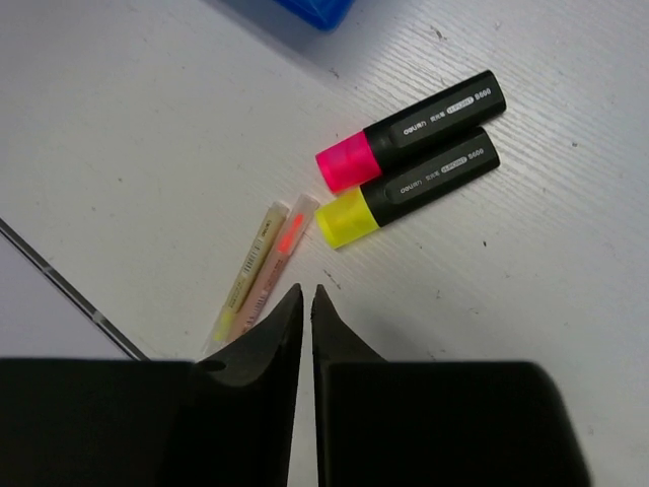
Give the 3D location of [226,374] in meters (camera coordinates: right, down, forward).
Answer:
(-0.018, 0.023, 0.072)

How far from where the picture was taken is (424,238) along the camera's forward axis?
232mm

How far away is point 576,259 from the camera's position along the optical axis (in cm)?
20.9

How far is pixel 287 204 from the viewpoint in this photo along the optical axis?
256mm

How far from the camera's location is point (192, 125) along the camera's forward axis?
27.1cm

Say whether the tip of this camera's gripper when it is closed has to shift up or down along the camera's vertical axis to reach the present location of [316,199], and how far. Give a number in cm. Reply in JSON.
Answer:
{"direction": "up", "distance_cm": 4.8}

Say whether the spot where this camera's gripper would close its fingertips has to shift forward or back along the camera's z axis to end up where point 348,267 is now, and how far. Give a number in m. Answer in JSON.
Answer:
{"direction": "forward", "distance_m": 0.099}

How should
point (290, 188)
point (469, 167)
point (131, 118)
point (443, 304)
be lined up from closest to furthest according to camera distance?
1. point (469, 167)
2. point (443, 304)
3. point (290, 188)
4. point (131, 118)

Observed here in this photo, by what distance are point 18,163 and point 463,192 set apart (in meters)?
0.350

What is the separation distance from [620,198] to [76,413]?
0.243 metres

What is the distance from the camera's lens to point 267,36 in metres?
0.248

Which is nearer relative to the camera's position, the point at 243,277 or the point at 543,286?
the point at 543,286

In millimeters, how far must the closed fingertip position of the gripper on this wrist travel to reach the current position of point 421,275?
106

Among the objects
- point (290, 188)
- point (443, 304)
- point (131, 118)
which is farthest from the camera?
point (131, 118)

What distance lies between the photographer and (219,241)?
0.899 ft

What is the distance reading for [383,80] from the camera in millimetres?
230

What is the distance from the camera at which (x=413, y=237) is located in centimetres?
23.4

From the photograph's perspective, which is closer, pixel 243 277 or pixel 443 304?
pixel 443 304

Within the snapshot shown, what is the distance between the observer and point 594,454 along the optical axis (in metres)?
0.030

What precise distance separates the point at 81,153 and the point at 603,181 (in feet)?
1.143

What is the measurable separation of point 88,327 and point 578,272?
0.346 m

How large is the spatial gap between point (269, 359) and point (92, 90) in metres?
0.302

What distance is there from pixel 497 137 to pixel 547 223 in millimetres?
54

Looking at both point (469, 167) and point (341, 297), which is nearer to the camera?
point (469, 167)

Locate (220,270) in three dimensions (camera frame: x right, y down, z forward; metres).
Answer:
(-0.073, 0.014, 0.276)

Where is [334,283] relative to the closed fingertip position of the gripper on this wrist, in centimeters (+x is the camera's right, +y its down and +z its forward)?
(1.2, 0.5, 10.2)

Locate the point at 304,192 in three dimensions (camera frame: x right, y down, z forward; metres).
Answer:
(-0.013, -0.036, 0.251)
